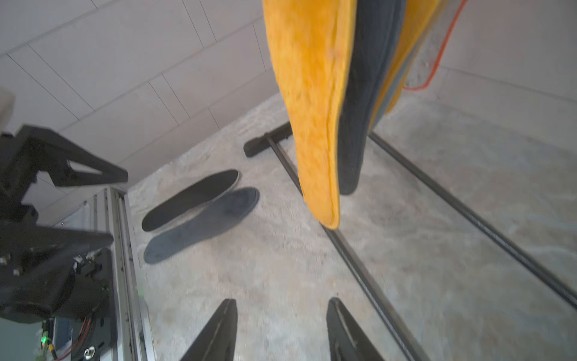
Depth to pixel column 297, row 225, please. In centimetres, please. 37.8
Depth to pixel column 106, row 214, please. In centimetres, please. 52.0
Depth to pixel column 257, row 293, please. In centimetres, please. 32.9
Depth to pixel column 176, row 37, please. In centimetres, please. 49.4
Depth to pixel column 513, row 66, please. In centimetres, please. 32.1
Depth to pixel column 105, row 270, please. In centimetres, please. 41.5
